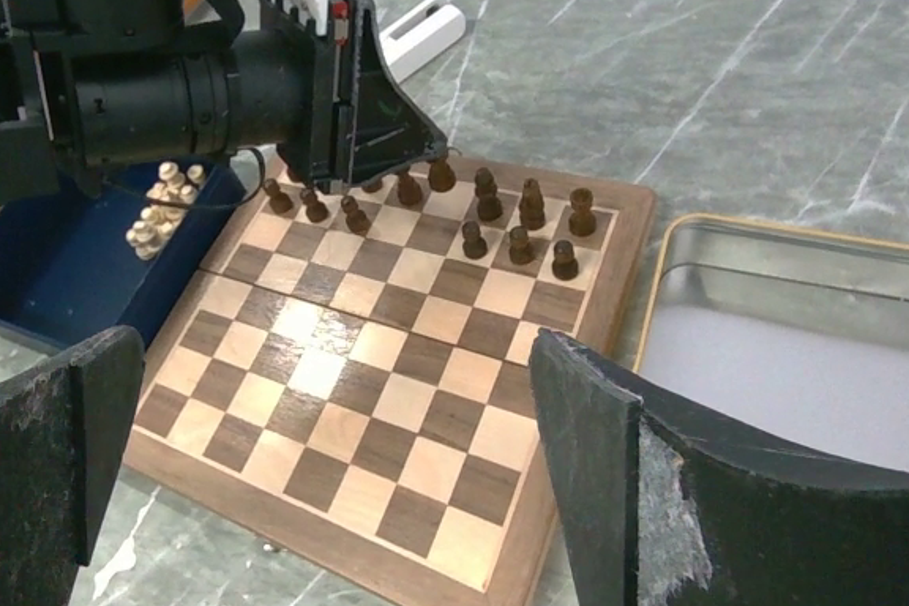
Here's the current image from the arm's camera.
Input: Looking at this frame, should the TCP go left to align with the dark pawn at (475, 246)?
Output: no
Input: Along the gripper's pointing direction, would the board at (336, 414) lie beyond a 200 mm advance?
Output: no
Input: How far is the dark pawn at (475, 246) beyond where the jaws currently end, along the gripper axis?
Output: 0.209 m
